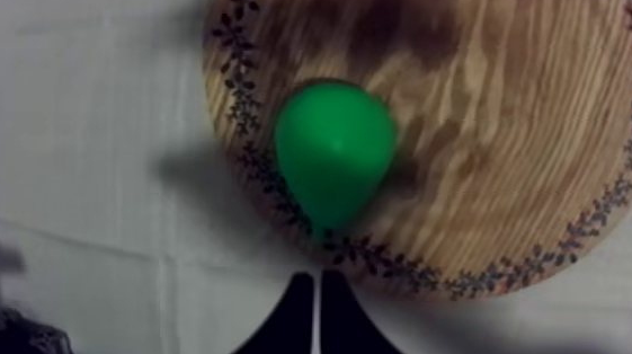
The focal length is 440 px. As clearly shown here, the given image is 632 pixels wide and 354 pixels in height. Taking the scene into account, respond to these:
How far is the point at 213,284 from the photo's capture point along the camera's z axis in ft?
0.997

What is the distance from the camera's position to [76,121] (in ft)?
0.966

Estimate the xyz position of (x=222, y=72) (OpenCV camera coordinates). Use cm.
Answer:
(-5.8, -6.5, 26.3)

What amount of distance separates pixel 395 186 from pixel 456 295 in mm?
83

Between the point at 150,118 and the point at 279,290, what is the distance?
14.8 centimetres

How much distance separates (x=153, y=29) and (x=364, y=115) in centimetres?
16.1

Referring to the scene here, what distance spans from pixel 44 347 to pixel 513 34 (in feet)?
1.470

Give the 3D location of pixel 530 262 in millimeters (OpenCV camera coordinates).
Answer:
(138, 55, 256)

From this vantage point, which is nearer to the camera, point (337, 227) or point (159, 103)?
point (337, 227)

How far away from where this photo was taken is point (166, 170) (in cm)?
29.1

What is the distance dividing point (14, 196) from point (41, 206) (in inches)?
1.42

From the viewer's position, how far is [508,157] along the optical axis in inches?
9.98

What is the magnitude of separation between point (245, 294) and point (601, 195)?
254mm

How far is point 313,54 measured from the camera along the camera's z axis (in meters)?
0.259

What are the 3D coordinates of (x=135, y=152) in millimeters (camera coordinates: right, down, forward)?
(-128, -18, 292)

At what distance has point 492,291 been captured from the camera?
0.263 meters

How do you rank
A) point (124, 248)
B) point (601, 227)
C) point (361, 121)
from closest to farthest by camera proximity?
1. point (361, 121)
2. point (601, 227)
3. point (124, 248)

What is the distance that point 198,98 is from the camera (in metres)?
0.277

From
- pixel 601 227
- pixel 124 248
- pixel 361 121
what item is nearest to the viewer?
pixel 361 121

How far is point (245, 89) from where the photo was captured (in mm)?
264

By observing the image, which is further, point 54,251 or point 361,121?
point 54,251

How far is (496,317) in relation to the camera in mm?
278

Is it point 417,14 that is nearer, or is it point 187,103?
point 417,14
